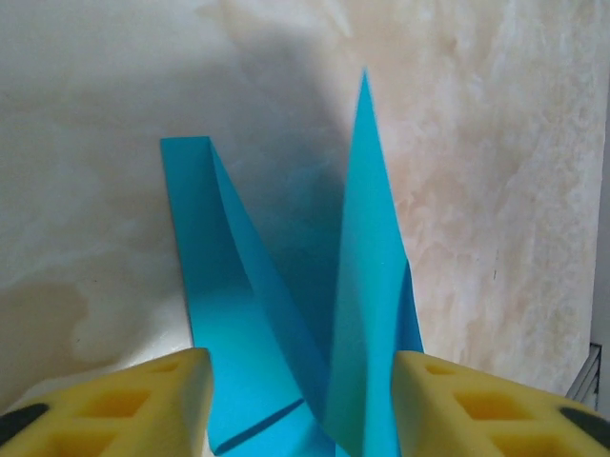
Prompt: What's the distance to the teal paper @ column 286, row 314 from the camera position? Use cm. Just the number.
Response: 13

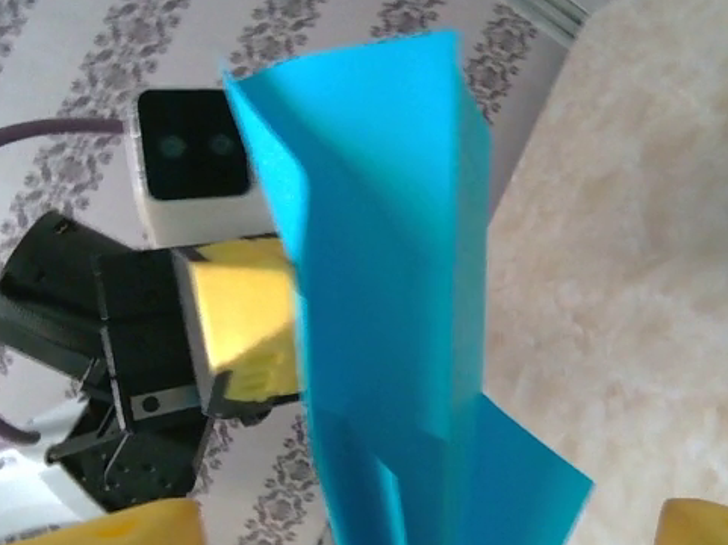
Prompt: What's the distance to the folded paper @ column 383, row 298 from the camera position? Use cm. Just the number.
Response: 14

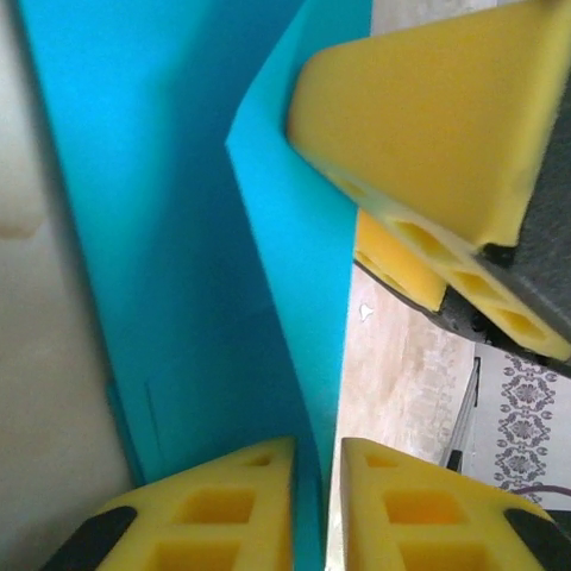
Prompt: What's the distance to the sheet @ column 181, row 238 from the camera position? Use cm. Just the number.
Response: 8

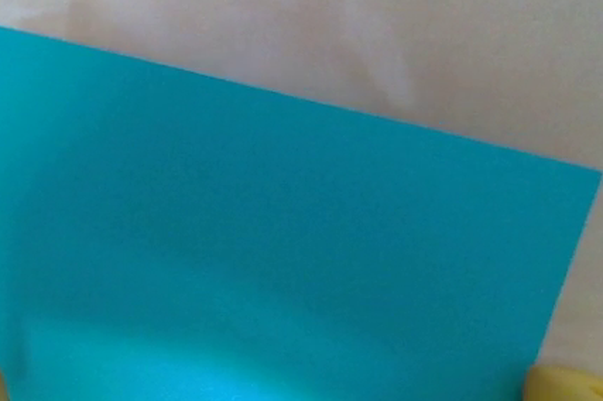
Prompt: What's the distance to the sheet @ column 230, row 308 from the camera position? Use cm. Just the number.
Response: 10

